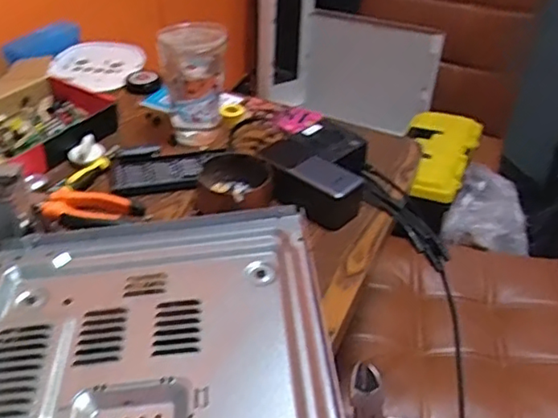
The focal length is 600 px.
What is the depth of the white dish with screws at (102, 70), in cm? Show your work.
Opposite edges: (48, 66), (143, 66)
Actual span ≈ 16.4 cm
Apparent span = 143 - 48 = 95 px
Depth = focal length × actual span / apparent span = 600 × 16.4 / 95 = 103.6 cm
